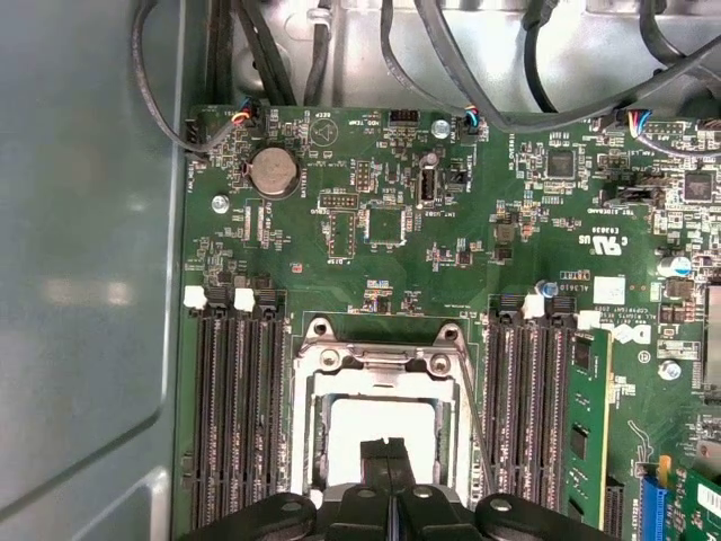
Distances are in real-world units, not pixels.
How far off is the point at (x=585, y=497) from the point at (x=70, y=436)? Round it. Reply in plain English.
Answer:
Approximately 18 centimeters.
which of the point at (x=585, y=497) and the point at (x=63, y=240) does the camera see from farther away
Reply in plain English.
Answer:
The point at (x=585, y=497) is further away.
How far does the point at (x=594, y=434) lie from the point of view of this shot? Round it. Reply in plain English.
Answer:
The depth is 16 centimeters.
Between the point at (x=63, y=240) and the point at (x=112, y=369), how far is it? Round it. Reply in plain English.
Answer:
approx 5 centimeters
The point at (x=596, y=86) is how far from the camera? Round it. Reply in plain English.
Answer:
Close to 20 centimeters.
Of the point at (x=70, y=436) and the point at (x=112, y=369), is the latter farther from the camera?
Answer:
Yep.
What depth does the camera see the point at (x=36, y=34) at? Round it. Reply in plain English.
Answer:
Depth: 11 centimeters.
